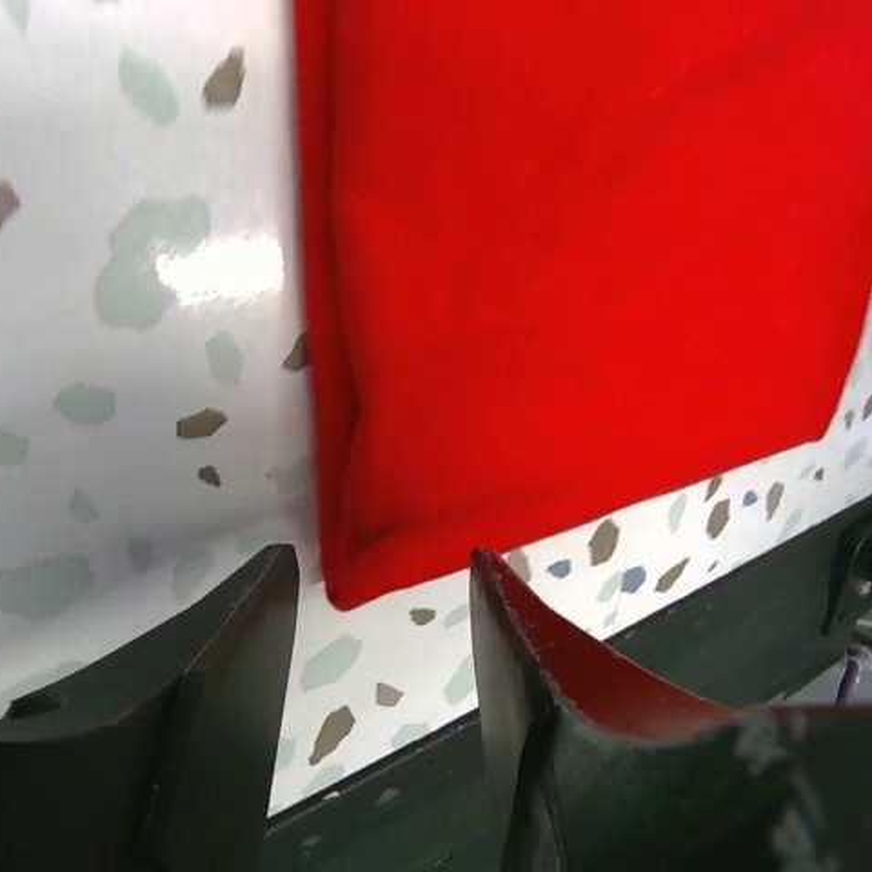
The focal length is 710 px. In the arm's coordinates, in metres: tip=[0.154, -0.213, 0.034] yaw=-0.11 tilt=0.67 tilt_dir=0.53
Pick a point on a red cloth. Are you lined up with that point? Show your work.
Red cloth: pixel (600, 222)
Going straight down, the gripper lands at: (329, 506)
Offset right in the picture ≈ 0.078 m
Offset up in the picture ≈ 0.059 m
Picture right, in the arm's axes = (cos(yaw), sin(yaw)) = (cos(-0.11), sin(-0.11)) = (0.994, -0.110)
Picture up, in the arm's axes = (-sin(yaw), cos(yaw)) = (0.110, 0.994)
Move = offset right · picture right + offset up · picture up = 0.078 · (0.994, -0.110) + 0.059 · (0.110, 0.994) = (0.084, 0.050) m
New position = tip + move = (0.154, -0.213) + (0.084, 0.050) = (0.238, -0.163) m
Length of the move = √(0.084² + 0.050²) = 0.098 m
Lined up (within 0.02 m)? 0.098 ≥ 0.02, so no
